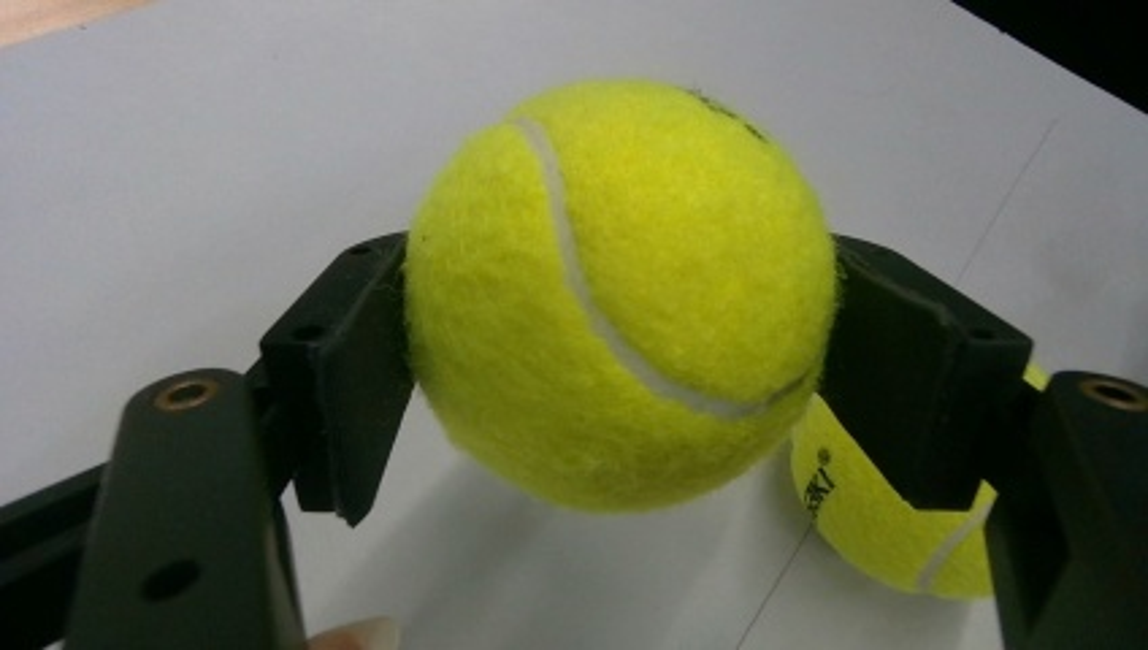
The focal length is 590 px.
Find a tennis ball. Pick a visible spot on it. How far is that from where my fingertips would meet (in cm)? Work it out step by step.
Where the fingertips would meet: at (599, 299), depth ≈ 10.8 cm
Tennis ball: at (624, 274), depth ≈ 7.3 cm
Ahead = object depth − fingertip depth = 7.3 − 10.8 = -3.5 cm
Right of the fingertips ≈ 0.2 cm
Down from the fingertips ≈ -0.2 cm
Total distance = √(ahead² + right² + down²) = √((-3.5)² + 0.2² + (-0.2)²) = 3.5 cm
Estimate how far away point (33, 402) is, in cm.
14.7
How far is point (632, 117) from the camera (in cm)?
8.0
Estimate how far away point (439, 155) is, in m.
0.21
